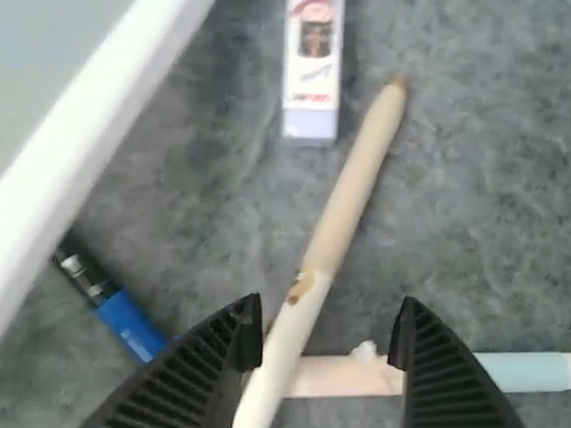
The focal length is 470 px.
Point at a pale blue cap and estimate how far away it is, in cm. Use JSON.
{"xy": [514, 371], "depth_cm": 16.2}
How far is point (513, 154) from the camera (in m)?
0.17
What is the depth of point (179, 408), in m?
0.09
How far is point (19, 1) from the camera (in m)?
0.18
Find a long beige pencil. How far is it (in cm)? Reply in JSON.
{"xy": [354, 187], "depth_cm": 16.4}
